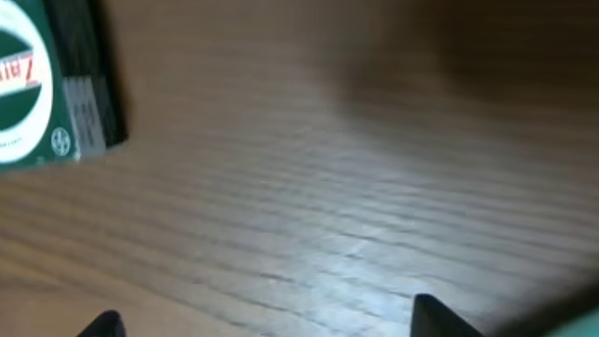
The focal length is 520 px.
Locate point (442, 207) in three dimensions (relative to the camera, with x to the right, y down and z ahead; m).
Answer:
(0.041, 0.011, 0.155)

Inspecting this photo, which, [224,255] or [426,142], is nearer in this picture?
[426,142]

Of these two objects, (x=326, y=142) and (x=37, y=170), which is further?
(x=37, y=170)

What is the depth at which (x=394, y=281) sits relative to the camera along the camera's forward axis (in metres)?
0.164

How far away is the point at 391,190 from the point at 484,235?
0.094 ft

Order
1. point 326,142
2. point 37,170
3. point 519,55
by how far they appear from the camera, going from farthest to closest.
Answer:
1. point 37,170
2. point 326,142
3. point 519,55

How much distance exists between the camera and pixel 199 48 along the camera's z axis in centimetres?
16.8

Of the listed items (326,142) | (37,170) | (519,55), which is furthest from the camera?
(37,170)

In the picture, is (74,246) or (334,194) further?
(74,246)

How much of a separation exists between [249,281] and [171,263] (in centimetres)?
3.1

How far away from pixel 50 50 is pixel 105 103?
0.086 ft

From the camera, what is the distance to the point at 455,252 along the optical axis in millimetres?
157

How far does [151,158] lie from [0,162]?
0.052 metres

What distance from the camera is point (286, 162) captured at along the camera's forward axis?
0.547 ft

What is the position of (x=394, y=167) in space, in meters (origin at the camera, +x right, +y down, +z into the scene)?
(0.028, 0.000, 0.157)

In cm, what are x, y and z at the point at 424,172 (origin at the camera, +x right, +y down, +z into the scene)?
(3.6, 0.1, 15.5)

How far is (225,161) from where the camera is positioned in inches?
6.81

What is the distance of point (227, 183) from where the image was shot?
0.175m

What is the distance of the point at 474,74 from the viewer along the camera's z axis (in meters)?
0.145

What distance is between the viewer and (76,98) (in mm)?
163

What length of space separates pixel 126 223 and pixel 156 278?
23 millimetres

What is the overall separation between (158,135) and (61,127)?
0.106ft

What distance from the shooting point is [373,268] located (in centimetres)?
16.5
